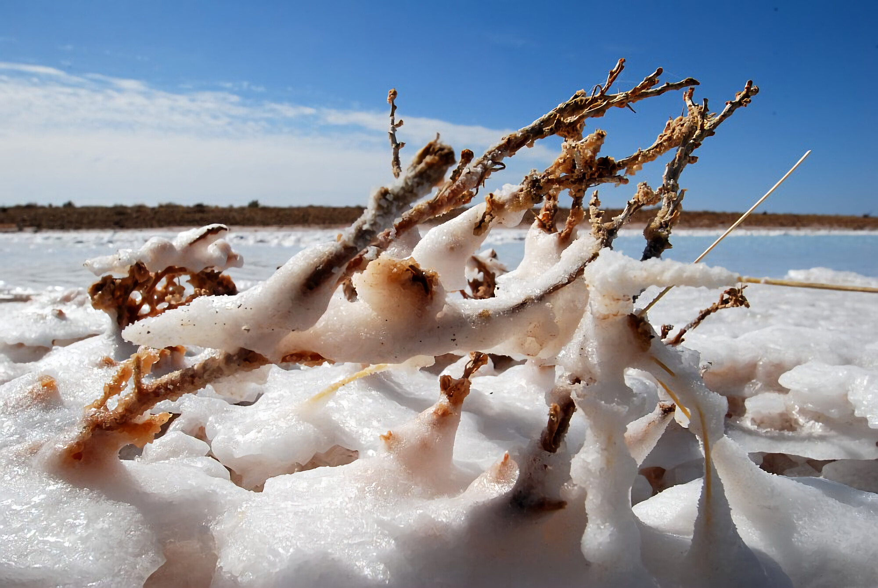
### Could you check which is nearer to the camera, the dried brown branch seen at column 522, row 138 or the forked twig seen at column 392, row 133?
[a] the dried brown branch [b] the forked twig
a

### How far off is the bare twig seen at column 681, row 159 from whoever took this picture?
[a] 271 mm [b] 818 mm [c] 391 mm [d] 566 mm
a

